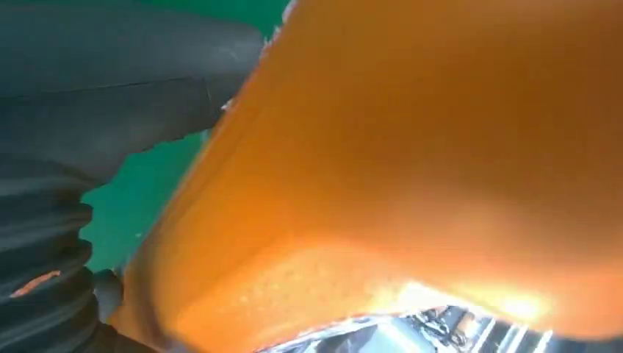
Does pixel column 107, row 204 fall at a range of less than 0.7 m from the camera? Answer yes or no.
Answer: Yes.
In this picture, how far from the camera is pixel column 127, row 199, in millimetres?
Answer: 333 mm.
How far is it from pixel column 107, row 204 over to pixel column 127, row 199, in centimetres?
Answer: 1.9 cm.
